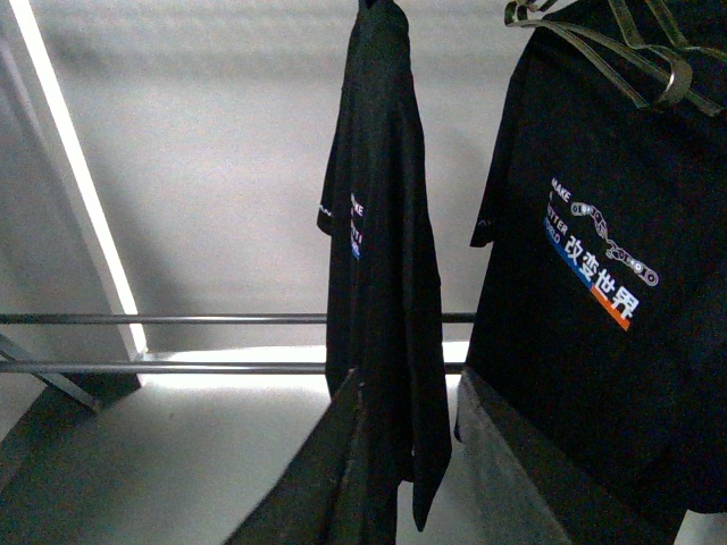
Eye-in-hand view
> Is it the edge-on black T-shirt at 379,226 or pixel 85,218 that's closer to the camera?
The edge-on black T-shirt at 379,226 is nearer the lens.
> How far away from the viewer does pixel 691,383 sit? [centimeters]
It's about 38.0 cm away.
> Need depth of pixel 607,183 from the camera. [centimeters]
The depth is 50.8 cm.
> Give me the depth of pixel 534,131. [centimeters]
62.2 cm.
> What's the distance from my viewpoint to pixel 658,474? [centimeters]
Roughly 43.5 cm from the viewpoint.
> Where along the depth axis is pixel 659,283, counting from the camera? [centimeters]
It's about 43.2 cm away.
